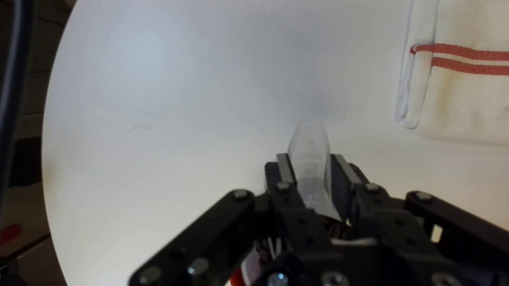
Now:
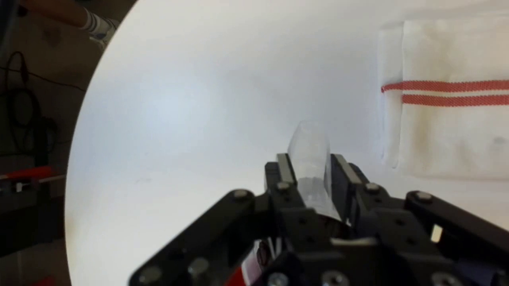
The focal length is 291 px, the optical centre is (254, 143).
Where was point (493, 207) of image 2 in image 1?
[487, 167]
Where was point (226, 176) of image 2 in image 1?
[240, 127]
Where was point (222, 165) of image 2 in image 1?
[236, 114]
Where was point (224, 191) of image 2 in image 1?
[236, 142]
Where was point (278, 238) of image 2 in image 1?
on the gripper
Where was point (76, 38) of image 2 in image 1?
out of view
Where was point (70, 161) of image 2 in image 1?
[49, 99]
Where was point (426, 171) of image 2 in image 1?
[442, 132]
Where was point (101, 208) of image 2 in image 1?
[89, 154]
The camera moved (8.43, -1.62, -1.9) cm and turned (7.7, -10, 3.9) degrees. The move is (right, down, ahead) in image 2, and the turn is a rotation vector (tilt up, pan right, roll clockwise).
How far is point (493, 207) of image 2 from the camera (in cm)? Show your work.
Same point in image 1: (487, 167)
Lens distortion: small
With the camera's turn undone = (487, 167) rotated by (-7.7, 10, -3.9) degrees = (594, 194)
Disparity in x = 594 - 493 = 101 px
Pixels from centre = 594 - 254 = 340 px
Depth = (focal length * move right - pixels from centre * move ahead) / disparity = (291 * 8.43 - 340 * (-1.9)) / 101 = (2453.13 - (-646)) / 101 = 3099.13 / 101 = 30.7 cm
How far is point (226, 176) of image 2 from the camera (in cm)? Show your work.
Same point in image 1: (240, 127)
Lens distortion: small
With the camera's turn undone = (240, 127) rotated by (-7.7, 10, -3.9) degrees = (291, 166)
Disparity in x = 291 - 226 = 65 px
Pixels from centre = 291 - 254 = 37 px
Depth = (focal length * move right - pixels from centre * move ahead) / disparity = (291 * 8.43 - 37 * (-1.9)) / 65 = (2453.13 - (-70.3)) / 65 = 2523.43 / 65 = 38.8 cm
